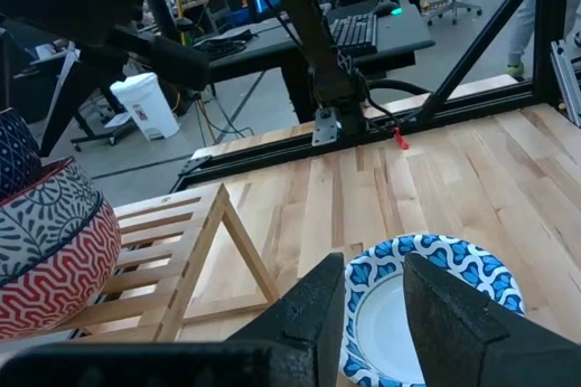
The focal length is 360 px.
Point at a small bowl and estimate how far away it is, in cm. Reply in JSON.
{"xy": [28, 224], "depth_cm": 19.3}
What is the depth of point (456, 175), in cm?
55.7
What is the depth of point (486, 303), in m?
0.073
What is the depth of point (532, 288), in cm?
36.5
